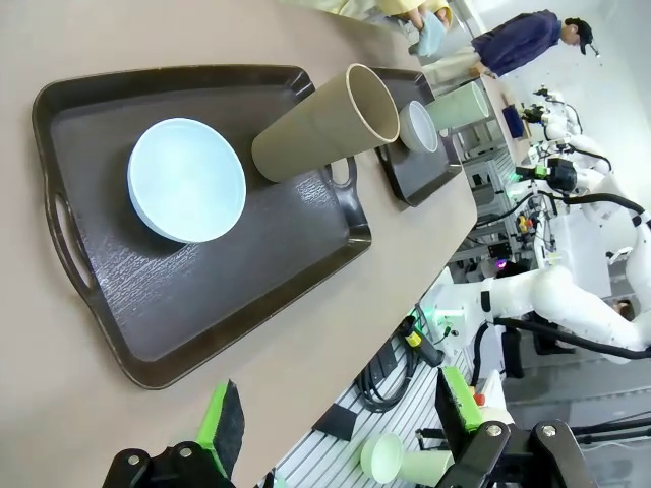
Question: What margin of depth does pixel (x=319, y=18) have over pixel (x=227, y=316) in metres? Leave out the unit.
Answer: 0.253

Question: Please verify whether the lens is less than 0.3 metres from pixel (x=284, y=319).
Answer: No

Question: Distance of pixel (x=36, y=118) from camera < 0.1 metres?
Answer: No

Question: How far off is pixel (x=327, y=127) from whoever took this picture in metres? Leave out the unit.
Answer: 0.341

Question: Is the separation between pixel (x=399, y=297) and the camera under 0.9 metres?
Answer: Yes

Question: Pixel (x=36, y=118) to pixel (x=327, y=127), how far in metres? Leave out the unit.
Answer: 0.268

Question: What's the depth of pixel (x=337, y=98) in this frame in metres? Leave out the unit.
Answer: 0.321

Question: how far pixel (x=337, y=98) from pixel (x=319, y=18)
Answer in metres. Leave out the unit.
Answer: 0.429

